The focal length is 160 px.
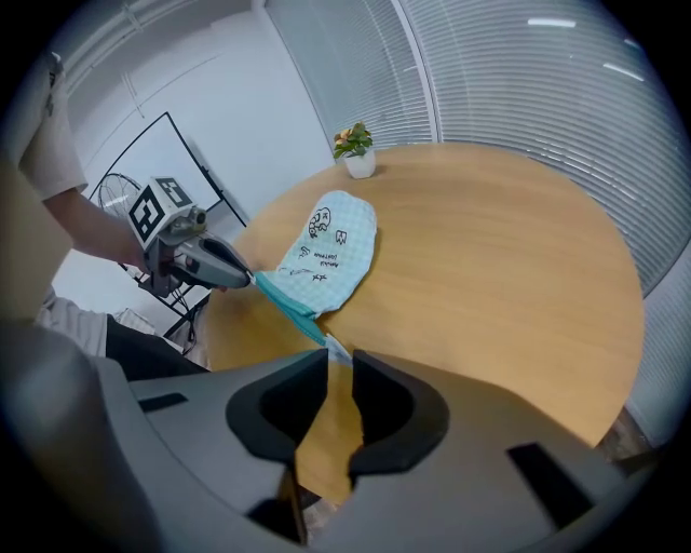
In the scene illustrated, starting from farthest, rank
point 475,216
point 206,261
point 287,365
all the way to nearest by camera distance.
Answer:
point 475,216 → point 206,261 → point 287,365

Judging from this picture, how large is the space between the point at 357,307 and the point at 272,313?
0.110 metres

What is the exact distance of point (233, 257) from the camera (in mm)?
223

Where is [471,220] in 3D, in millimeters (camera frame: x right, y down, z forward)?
(179, -75, 193)

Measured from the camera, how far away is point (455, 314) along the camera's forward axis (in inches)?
5.03

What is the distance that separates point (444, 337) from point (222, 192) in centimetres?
184.7

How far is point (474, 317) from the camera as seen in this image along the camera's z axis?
0.120m

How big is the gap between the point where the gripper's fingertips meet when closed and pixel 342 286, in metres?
0.076

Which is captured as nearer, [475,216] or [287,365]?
[287,365]

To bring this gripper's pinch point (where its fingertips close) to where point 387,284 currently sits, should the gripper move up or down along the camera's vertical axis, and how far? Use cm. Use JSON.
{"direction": "up", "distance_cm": 4.1}

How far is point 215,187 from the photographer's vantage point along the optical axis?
1.031 m

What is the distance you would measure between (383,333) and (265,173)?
69.22 inches

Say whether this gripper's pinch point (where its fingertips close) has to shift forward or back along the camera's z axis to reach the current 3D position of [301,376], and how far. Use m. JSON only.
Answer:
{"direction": "back", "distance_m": 0.034}

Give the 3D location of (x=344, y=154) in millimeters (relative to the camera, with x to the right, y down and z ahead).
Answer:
(-1, -327, 392)

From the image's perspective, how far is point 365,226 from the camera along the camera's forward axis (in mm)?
189

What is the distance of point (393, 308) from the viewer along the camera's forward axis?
0.501ft

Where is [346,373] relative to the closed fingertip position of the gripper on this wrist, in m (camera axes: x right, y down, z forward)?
(0.008, 0.034, 0.023)

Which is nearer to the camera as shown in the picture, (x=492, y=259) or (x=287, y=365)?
(x=287, y=365)

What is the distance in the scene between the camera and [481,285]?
0.441ft

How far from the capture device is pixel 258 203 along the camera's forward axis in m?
1.453

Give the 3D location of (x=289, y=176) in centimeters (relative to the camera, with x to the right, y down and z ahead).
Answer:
(-55.4, -97.4, 145.3)

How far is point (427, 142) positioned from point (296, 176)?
4.215ft

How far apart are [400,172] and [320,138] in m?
1.489

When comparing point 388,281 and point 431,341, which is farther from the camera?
point 388,281

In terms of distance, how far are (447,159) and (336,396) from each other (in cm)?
60.4

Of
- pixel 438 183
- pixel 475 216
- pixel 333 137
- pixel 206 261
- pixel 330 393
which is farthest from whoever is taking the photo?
pixel 333 137

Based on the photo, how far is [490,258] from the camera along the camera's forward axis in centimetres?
14.7
